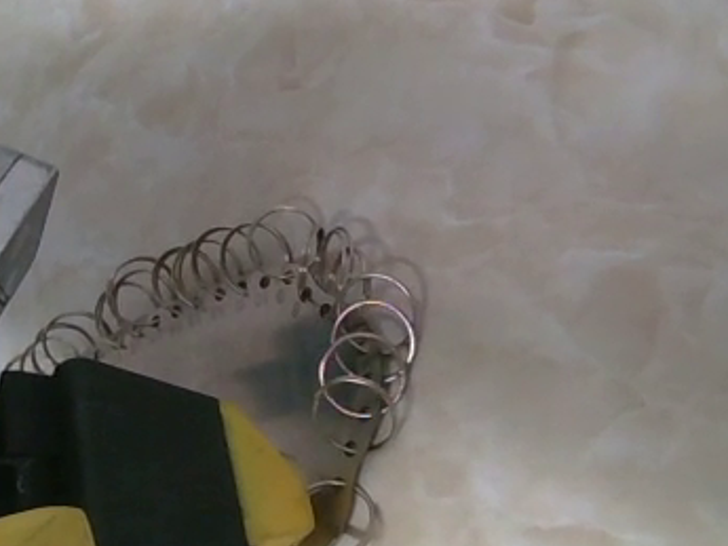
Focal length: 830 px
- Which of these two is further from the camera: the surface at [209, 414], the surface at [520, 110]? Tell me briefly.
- the surface at [520, 110]
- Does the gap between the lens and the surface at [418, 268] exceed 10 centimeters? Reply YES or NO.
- YES
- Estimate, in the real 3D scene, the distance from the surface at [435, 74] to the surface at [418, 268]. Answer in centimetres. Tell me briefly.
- Around 6.2 centimeters, point to point.
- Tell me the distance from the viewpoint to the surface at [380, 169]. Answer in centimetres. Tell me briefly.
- Approximately 24.9 centimeters.
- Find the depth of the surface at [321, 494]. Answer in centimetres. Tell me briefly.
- 22.5 centimeters, roughly.
